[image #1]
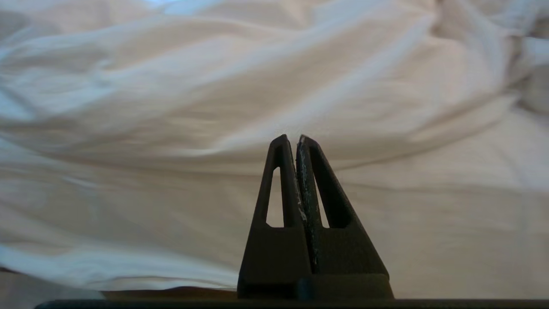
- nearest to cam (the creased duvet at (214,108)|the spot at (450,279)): the creased duvet at (214,108)
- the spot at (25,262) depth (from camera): 19 inches
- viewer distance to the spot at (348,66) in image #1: 11 inches
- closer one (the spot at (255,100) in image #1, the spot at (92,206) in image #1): the spot at (255,100) in image #1
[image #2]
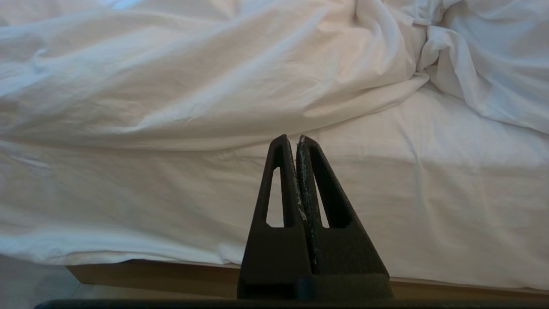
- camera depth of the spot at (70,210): 19 inches
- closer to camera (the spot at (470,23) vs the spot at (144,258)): the spot at (470,23)
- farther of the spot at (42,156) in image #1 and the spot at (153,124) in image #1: the spot at (42,156) in image #1
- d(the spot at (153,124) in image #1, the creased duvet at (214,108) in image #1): 3 inches
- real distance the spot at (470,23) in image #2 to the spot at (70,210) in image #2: 27 inches
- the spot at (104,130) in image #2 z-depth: 14 inches
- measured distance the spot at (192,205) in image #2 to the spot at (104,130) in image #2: 6 inches
